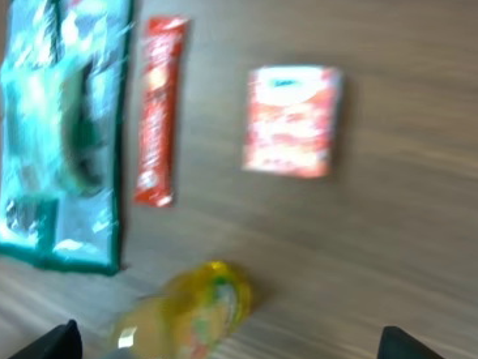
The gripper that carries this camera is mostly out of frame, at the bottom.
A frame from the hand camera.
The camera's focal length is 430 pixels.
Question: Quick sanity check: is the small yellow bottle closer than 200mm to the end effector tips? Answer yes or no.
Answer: yes

